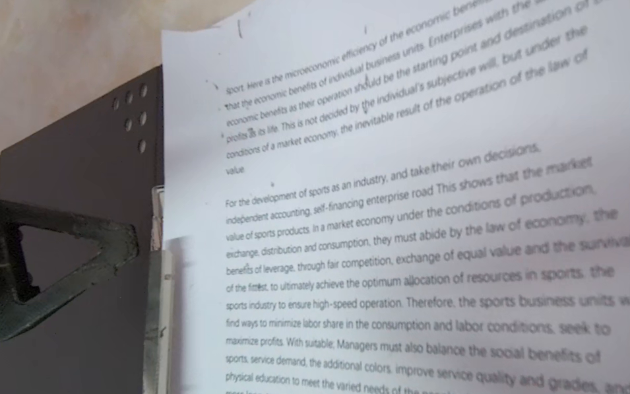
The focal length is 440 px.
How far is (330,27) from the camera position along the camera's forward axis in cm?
17.9

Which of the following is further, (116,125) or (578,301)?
(116,125)

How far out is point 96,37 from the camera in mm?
327

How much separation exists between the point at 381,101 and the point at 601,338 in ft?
0.323

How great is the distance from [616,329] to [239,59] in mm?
181

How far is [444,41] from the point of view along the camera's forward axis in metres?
0.143

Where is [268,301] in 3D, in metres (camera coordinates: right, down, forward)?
(-0.017, 0.040, 0.180)

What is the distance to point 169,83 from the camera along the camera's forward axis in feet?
0.828

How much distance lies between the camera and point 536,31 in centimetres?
12.2

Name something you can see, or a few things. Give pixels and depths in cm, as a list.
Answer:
- metal clip (159, 340): 22.3 cm

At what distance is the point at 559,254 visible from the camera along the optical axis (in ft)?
0.354

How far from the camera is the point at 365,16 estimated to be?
16.8 centimetres

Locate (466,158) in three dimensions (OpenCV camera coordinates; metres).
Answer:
(0.047, -0.011, 0.131)

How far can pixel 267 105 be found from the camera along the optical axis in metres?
0.197

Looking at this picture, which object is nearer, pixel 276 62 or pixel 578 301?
pixel 578 301

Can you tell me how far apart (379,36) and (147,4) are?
17.6 cm

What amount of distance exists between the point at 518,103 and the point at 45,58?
0.372 metres

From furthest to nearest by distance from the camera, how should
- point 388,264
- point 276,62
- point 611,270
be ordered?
point 276,62 → point 388,264 → point 611,270
